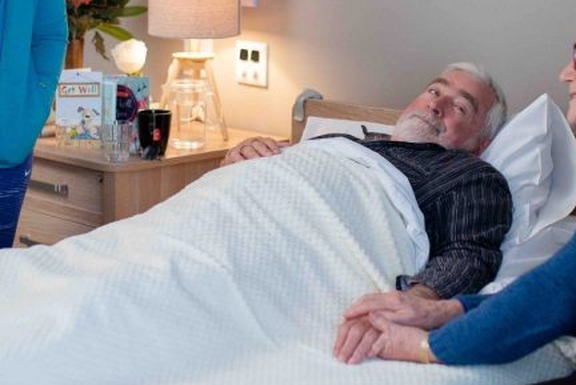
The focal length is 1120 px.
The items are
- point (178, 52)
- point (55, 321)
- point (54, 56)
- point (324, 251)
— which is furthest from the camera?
point (178, 52)

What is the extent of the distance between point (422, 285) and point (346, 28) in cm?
119

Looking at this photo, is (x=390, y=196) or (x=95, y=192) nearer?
(x=390, y=196)

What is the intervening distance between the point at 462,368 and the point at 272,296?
366 mm

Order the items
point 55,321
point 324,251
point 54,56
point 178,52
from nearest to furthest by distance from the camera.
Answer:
point 55,321 < point 324,251 < point 54,56 < point 178,52

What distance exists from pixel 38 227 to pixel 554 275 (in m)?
1.79

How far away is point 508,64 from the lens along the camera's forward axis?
273cm

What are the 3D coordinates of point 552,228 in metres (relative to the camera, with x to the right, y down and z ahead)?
(0.55, 0.07, 2.30)

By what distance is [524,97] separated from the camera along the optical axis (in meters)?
2.71

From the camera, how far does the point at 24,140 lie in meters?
2.50

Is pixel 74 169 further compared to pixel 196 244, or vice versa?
pixel 74 169

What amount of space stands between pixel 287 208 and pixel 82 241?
38cm

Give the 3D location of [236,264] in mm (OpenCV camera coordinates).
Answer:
(-89, 126, 1955)

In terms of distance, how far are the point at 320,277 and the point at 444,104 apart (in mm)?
643

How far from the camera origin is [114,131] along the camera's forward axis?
2885 mm

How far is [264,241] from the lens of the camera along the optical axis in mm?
2017

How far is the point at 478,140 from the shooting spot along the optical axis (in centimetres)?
249

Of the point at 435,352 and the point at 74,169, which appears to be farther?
the point at 74,169

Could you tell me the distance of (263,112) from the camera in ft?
10.9

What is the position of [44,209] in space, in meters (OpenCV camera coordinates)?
(-0.65, 0.05, 3.02)

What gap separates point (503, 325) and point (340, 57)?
1.55 meters

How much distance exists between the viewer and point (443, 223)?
2.24m

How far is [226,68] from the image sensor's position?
338 centimetres
